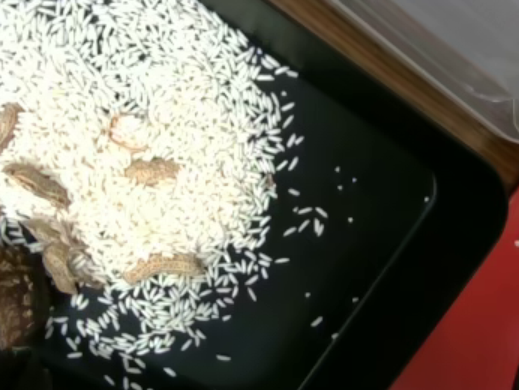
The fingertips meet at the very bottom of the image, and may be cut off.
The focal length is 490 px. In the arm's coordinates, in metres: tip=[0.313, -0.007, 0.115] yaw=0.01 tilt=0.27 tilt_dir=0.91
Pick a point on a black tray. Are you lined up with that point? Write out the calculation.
Black tray: at (302, 383)
Going straight down, the gripper lands at: (231, 213)
Gap right in the image ≈ 0.034 m
Gap up in the image ≈ -0.091 m
Image right, in the arm's axes = (cos(yaw), sin(yaw)) = (cos(0.01), sin(0.01)) = (1.000, 0.010)
Image up, in the arm's axes = (-sin(yaw), cos(yaw)) = (-0.010, 1.000)
Move = gap right × image right + gap up × image up = 0.034 × (1.000, 0.010) + (-0.091) × (-0.010, 1.000) = (0.035, -0.091) m
Target = tip + move = (0.313, -0.007) + (0.035, -0.091) = (0.348, -0.098) m
Distance to move = √(0.035² + (-0.091)²) = 0.097 m
Lined up (within 0.02 m)? 0.097 ≥ 0.02, so no
